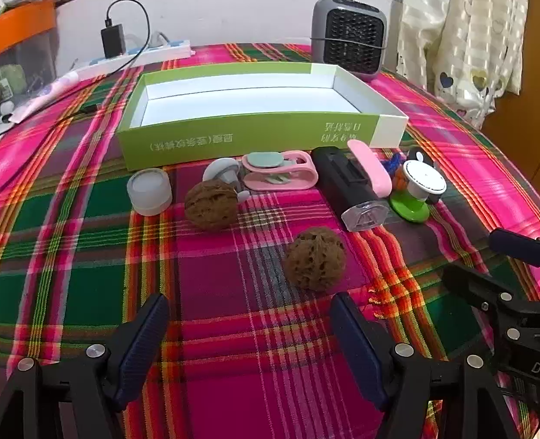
Are the camera and the point at pixel [371, 166] more than 7.2 cm apart? (yes/no) Answer: Yes.
How far does the camera sit from the black charger at pixel [114, 41]? Roughly is fine. Answer: Approximately 35 cm.
So how far away from us is the pink clip at pixel [281, 177] in this picture? Roughly is fine. Answer: Approximately 17 cm.
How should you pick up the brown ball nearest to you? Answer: Grip gently around its sides
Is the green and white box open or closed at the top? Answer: Open
Estimate the camera's range to the grey fan heater at pixel [350, 37]. Roughly is fine. Answer: Approximately 31 cm.
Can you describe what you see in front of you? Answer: A table with a colourful plaid cloth holds two brown wrinkled balls, a row of small items, an open green and white box and a small grey appliance, with black gripper fingers in the foreground.
